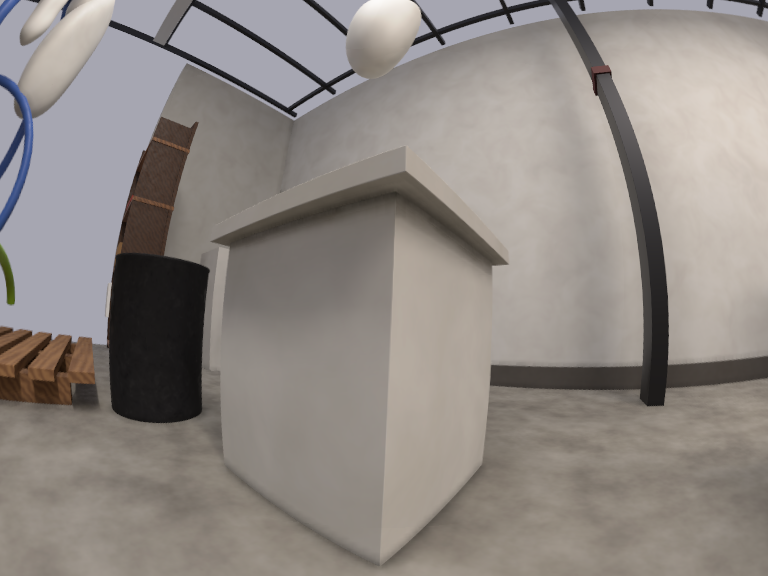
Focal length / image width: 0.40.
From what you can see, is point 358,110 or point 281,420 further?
point 358,110

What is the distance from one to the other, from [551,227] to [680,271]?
1229 mm

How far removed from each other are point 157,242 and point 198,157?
1.98 meters

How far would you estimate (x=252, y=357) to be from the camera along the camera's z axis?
0.69 meters

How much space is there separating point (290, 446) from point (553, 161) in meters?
2.93

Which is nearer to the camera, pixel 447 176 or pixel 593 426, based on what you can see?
pixel 593 426

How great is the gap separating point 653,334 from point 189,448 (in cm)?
233.3

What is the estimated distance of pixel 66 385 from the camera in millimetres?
763

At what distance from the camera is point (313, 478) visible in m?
0.53

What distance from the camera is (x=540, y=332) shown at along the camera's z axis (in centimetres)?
229.0

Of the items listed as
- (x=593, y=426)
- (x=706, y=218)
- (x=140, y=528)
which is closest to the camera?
(x=140, y=528)

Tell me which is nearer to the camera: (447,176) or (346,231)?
(346,231)

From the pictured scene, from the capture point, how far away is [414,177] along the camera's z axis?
1.487ft

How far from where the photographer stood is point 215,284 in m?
2.40

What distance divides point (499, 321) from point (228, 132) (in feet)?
15.04

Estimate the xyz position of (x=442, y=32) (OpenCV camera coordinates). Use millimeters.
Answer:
(768, -3354, 2972)

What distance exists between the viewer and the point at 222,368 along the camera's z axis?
30.90 inches

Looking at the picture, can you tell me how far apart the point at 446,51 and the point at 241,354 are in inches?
171.38

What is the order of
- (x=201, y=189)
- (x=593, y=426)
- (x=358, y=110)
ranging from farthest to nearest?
1. (x=358, y=110)
2. (x=201, y=189)
3. (x=593, y=426)

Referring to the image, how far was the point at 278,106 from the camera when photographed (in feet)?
14.92

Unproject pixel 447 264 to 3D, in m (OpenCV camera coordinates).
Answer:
(0.140, -0.052, 0.663)

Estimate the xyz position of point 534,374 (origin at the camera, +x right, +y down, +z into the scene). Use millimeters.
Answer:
(1230, 707, 2221)

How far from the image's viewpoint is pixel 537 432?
1.17m
